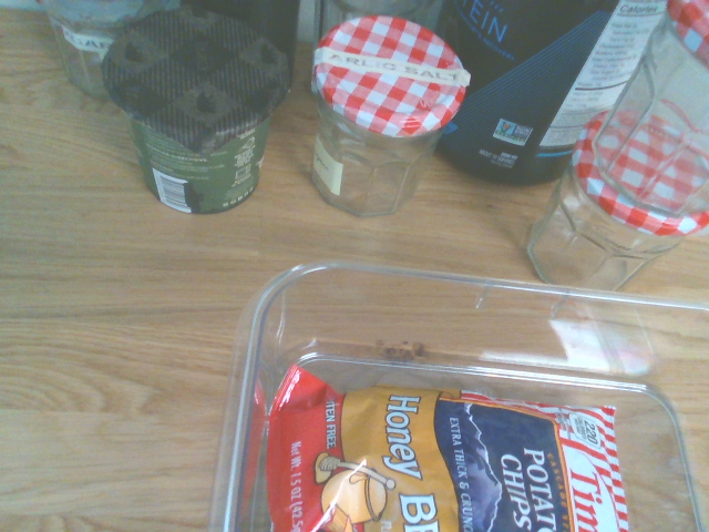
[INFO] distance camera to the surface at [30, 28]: 46 centimeters
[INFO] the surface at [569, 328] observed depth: 36 centimeters
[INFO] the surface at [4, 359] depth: 35 centimeters
